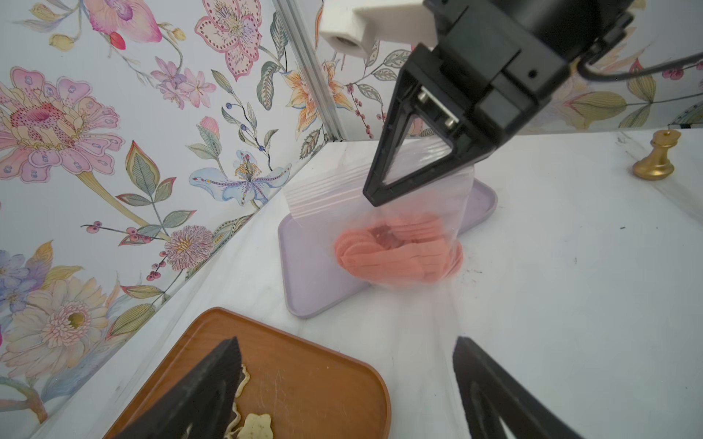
gripper approach distance the ziploc bag at (411, 247): 10 cm
gripper approach distance the brown tray at (320, 392): 8 cm
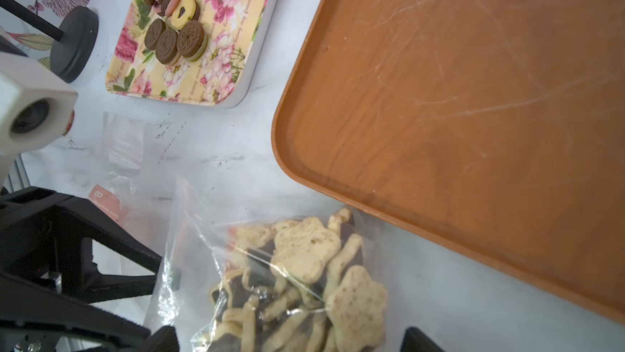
gripper approach distance the floral tray at (202, 81): 17 cm
gripper approach distance the brown tray at (459, 116): 6 cm
